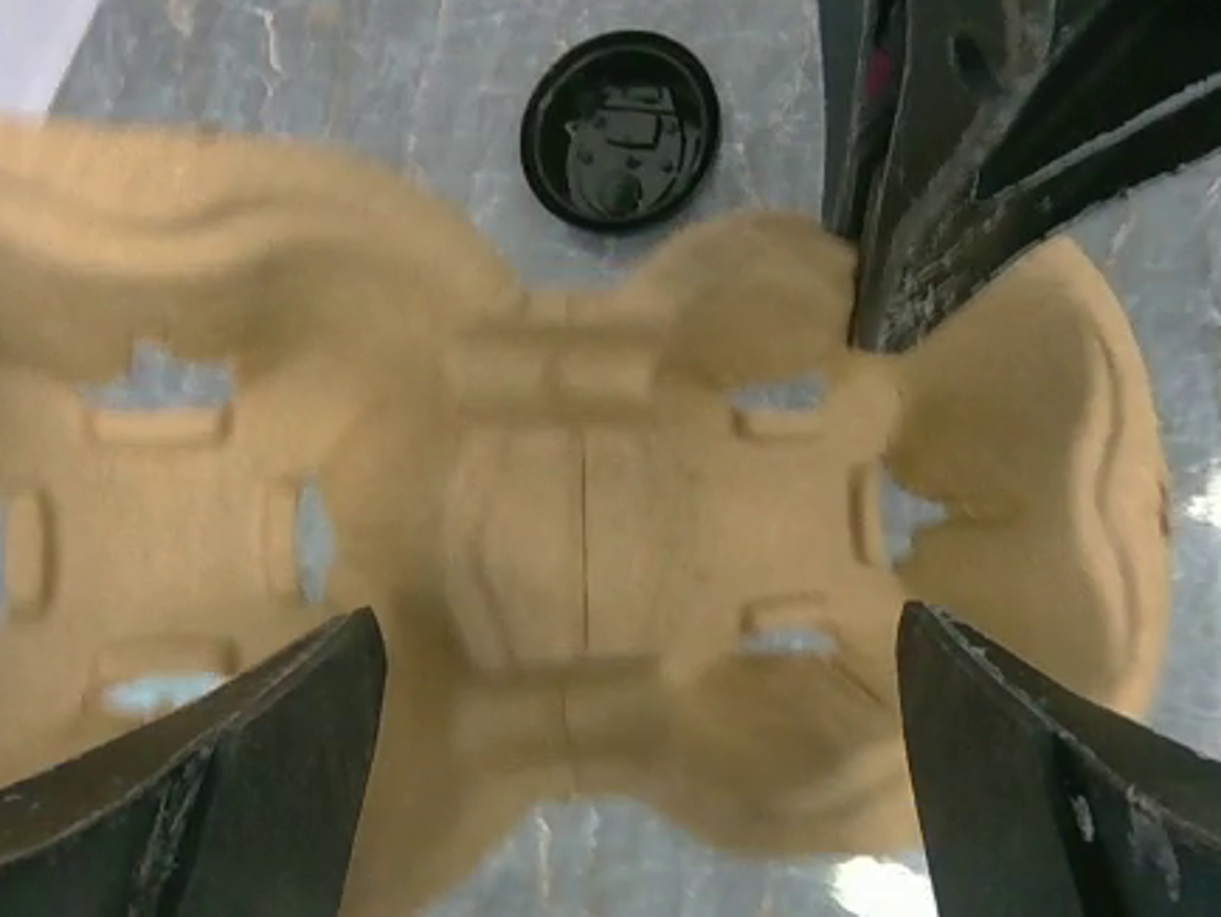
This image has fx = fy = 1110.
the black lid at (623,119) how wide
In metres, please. approx. 0.088 metres
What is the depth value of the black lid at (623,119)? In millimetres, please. approx. 489 millimetres
